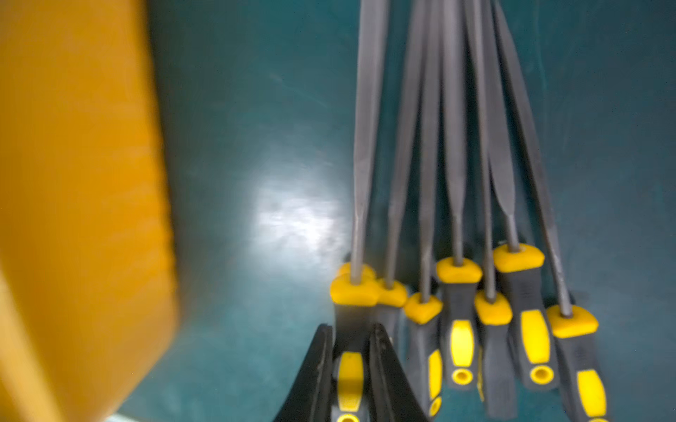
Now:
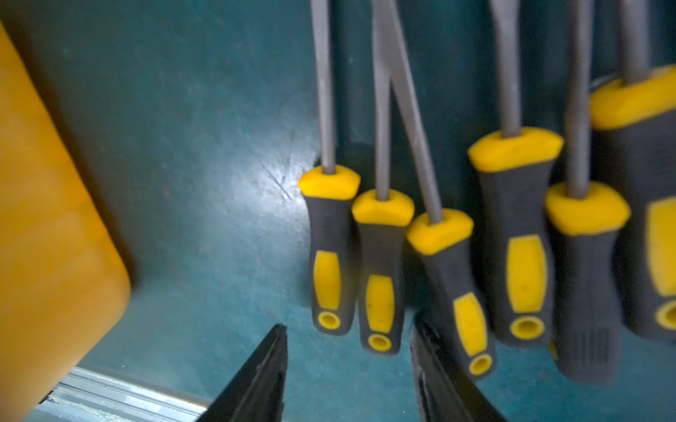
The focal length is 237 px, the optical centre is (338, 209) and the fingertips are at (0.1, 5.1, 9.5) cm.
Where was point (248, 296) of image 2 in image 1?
[272, 341]
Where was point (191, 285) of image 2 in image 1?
[225, 328]
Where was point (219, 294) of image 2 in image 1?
[249, 337]
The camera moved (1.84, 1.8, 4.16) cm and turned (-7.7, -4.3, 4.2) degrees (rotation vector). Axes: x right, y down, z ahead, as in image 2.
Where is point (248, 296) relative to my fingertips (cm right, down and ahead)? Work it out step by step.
Same point in image 1: (272, 341)
Lens distortion: small
Without the rotation = (272, 341) rotated by (7.7, 4.3, -4.2) degrees = (302, 304)
Disparity in x = 302 - 248 = 54 px
Pixels from centre = 302 - 338 = -36 px
Depth = (focal length * move right - pixels from centre * move ahead) / disparity = (237 * 1.84 - (-36) * 4.16) / 54 = (436.08 - (-149.76)) / 54 = 585.84 / 54 = 10.8 cm
Right of the camera: about -4.1 cm
Down from the camera: about 3.8 cm
Offset = (right, down, depth) - fingertips = (-4.1, 3.8, 10.8) - (0.1, 5.1, 9.5) = (-4.2, -1.3, 1.3) cm
Between the fingers? no
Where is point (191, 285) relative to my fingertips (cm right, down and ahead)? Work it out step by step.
Same point in image 1: (225, 328)
Lens distortion: small
Without the rotation = (225, 328) rotated by (7.7, 4.3, -4.2) degrees = (259, 294)
Disparity in x = 259 - 191 = 68 px
Pixels from centre = 259 - 338 = -79 px
Depth = (focal length * move right - pixels from centre * move ahead) / disparity = (237 * 1.84 - (-79) * 4.16) / 68 = (436.08 - (-328.64)) / 68 = 764.72 / 68 = 11.2 cm
Right of the camera: about -7.0 cm
Down from the camera: about 3.4 cm
Offset = (right, down, depth) - fingertips = (-7.0, 3.4, 11.2) - (0.1, 5.1, 9.5) = (-7.1, -1.7, 1.7) cm
Between the fingers? no
